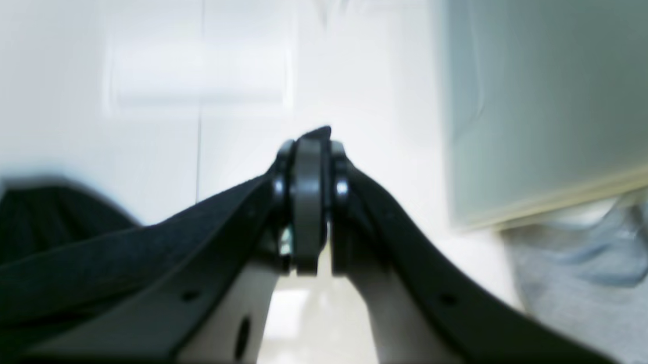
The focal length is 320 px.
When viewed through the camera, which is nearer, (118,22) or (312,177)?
(312,177)

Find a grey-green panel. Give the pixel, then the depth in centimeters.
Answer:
[556,92], 23.6 centimeters

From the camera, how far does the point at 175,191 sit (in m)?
0.381

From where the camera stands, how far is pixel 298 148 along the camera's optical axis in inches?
3.95

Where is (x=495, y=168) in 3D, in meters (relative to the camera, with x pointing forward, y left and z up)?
(0.309, -0.165, 0.013)

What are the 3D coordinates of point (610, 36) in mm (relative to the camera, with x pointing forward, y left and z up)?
(196, -176, 89)

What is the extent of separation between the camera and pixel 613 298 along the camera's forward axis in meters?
0.384

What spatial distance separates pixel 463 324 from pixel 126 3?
0.543m

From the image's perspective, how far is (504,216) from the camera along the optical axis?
0.977 ft

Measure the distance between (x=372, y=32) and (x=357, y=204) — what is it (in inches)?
16.16

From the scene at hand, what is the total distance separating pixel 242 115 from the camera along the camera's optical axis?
0.405 m

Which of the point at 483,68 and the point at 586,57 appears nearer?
the point at 586,57

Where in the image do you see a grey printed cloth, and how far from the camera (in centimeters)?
(597, 278), 38.7 centimeters

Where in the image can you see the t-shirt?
[63, 267]

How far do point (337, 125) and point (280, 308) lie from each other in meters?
0.232

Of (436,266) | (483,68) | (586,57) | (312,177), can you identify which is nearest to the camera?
(436,266)

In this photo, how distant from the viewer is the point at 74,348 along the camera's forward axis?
44 millimetres

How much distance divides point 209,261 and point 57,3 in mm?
554

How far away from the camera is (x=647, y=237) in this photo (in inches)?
15.82

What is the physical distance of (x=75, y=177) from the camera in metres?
0.375
